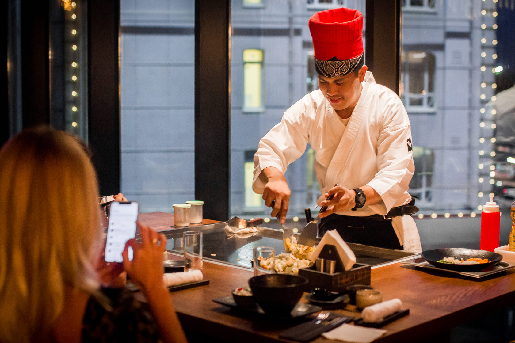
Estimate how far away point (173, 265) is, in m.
1.57
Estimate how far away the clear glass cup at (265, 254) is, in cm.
137.4
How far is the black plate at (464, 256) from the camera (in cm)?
160.4
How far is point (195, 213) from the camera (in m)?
2.51
